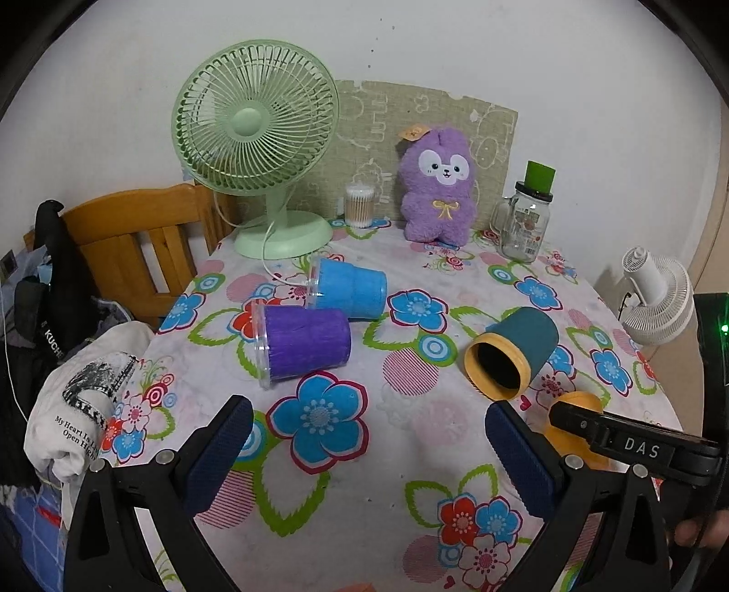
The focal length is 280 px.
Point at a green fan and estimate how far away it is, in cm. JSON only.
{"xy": [256, 114], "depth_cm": 23.2}
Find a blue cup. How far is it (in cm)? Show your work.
Pixel: (350, 288)
Endpoints: (308, 280), (386, 300)
Size in the image = sqrt((386 - 308)^2 + (300 - 280)^2) = 81 px
Physical size: about 8.0 cm
Distance from the camera = focal length * physical size / size in the image = 280 * 8.0 / 81 = 27.7 cm
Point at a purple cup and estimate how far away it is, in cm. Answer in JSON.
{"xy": [297, 340], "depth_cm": 21.3}
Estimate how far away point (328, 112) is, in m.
0.271
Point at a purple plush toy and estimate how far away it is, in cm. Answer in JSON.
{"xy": [438, 208], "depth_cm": 43.0}
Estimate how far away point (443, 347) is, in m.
0.286
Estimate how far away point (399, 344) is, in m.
0.286
